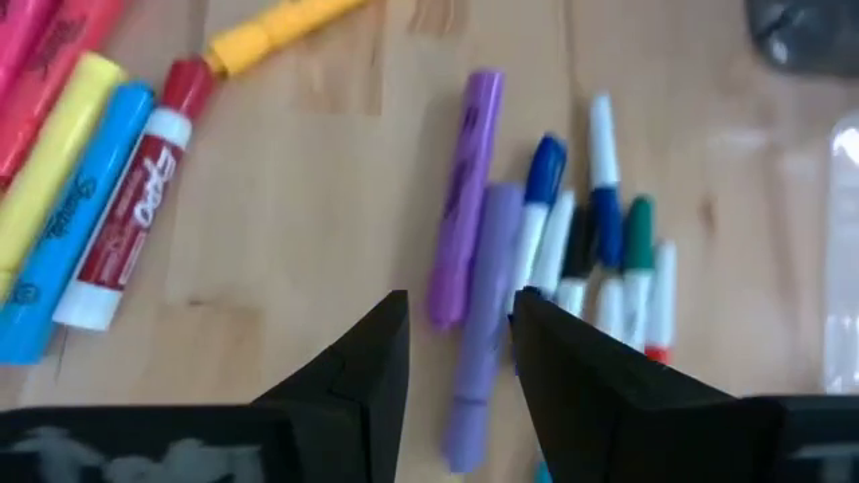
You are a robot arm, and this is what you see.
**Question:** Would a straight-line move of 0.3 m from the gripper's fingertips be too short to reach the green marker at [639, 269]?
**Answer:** nope

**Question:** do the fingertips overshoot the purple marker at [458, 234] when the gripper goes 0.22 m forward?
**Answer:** yep

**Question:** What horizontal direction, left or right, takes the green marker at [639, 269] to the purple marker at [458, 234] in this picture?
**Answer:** left

